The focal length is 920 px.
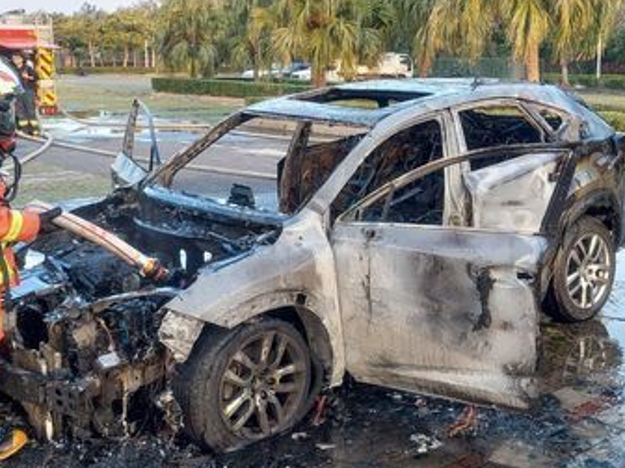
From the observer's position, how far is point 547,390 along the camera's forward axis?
512 centimetres

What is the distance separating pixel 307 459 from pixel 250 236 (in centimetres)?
114

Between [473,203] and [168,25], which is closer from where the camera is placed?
[473,203]

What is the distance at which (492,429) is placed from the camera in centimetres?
463

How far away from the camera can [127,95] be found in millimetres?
37316

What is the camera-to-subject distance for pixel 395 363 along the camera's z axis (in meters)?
4.57

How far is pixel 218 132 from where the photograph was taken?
582 cm

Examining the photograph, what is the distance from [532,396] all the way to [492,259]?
664 millimetres

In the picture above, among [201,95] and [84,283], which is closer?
[84,283]

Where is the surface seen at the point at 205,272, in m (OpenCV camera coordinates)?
(-0.49, 0.17, 4.30)

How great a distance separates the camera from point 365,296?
457 cm

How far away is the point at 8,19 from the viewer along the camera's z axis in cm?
2631

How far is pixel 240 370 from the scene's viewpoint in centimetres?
440

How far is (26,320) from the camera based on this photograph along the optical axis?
4.67 metres

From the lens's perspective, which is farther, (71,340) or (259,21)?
(259,21)

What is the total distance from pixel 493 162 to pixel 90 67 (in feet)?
208

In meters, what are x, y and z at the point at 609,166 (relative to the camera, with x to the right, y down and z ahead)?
(2.07, -0.47, 6.30)

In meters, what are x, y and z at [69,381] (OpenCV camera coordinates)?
(-1.08, 0.66, 4.20)

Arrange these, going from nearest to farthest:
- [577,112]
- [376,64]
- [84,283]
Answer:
[84,283], [577,112], [376,64]

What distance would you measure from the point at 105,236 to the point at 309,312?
41.1 inches

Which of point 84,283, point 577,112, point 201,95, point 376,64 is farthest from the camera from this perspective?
point 201,95

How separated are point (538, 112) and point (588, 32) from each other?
1287cm

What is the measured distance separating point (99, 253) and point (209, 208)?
2.55 feet
